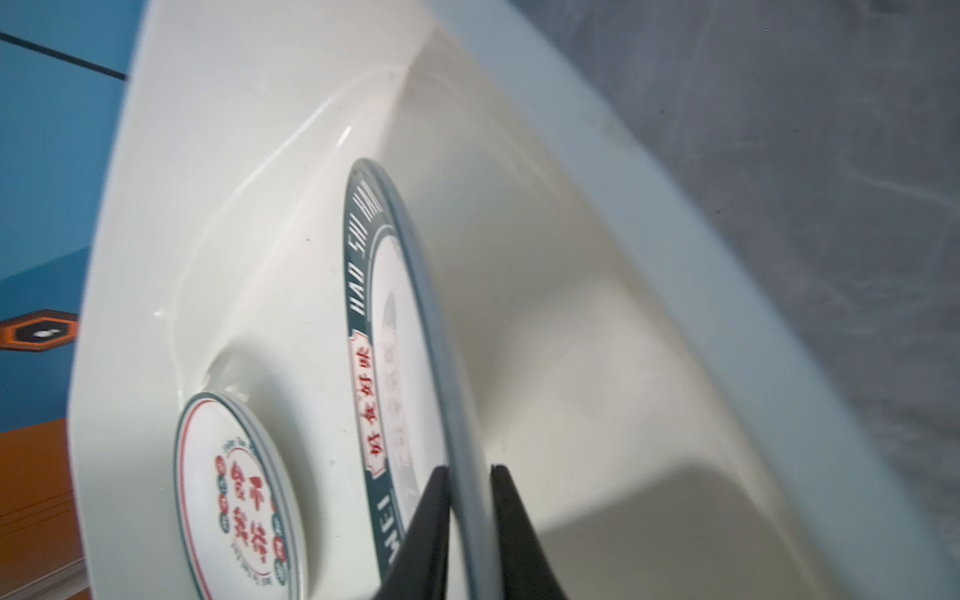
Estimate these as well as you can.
How far are the fingers' ends from the bin at column 234, row 155?
Estimated at 0.175 meters.

Find: distance between gripper tips and the green-rimmed plate at column 364, row 270.
Around 0.107 meters, I'd say.

